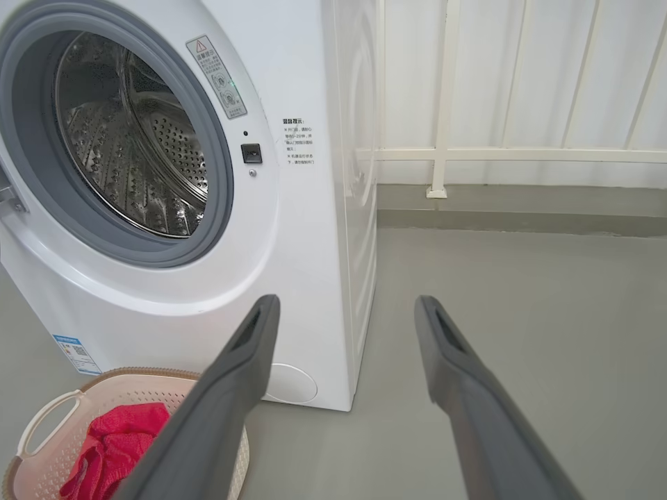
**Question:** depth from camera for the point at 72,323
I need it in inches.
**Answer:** 23

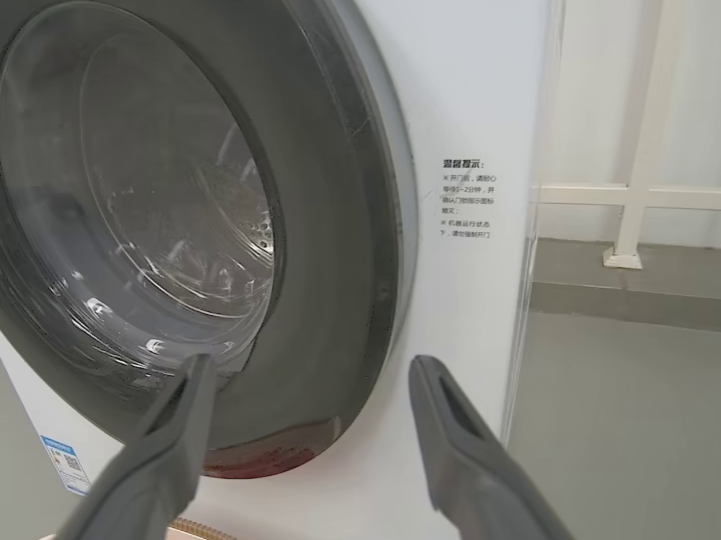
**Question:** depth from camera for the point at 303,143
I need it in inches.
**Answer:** 11

